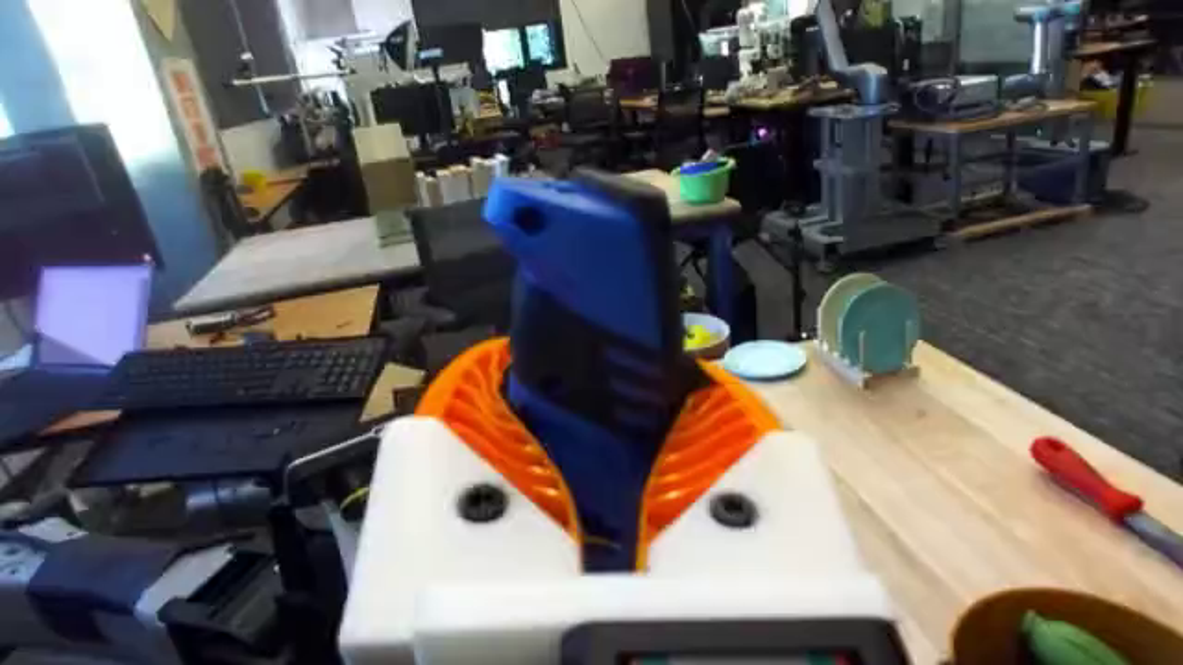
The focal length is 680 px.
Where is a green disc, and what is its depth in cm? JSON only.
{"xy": [880, 316], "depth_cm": 85.8}
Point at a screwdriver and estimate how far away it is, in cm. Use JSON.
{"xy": [1054, 453], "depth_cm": 64.7}
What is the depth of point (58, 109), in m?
2.534
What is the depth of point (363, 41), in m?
5.179
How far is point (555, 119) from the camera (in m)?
5.597
